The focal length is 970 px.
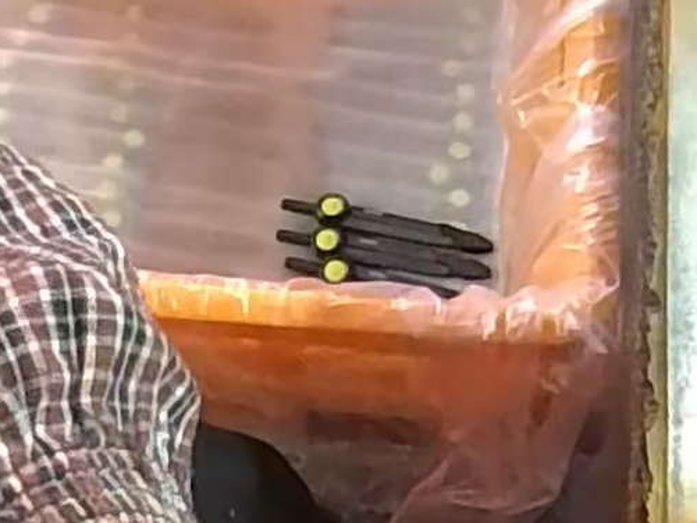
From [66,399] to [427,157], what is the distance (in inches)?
17.90

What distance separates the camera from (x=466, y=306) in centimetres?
37.2

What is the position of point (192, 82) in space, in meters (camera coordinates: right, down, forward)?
(-0.104, -0.119, 0.651)

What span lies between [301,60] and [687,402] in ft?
1.623

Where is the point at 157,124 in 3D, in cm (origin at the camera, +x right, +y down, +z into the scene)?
(-12.6, -9.1, 64.4)

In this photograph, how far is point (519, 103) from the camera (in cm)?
43.7

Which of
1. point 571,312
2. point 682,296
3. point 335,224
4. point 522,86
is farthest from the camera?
point 335,224

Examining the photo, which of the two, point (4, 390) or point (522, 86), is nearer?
point (4, 390)

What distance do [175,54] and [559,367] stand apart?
0.394m

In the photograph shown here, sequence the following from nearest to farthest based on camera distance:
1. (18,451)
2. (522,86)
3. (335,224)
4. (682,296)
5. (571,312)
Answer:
(18,451), (682,296), (571,312), (522,86), (335,224)

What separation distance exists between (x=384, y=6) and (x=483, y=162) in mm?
136

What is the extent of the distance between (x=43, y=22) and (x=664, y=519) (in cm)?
60.0

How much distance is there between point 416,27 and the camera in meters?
0.659

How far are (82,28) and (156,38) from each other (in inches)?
2.15

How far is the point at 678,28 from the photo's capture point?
0.809ft

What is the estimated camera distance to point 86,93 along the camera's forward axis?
2.091ft

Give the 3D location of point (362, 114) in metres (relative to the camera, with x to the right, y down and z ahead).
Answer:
(0.009, -0.096, 0.640)

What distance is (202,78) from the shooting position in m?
0.650

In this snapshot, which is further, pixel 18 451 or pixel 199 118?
pixel 199 118

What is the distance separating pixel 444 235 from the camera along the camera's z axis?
0.601 meters

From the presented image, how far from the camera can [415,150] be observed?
2.076 feet

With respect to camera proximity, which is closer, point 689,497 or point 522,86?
point 689,497

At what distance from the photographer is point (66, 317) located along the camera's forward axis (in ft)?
0.678
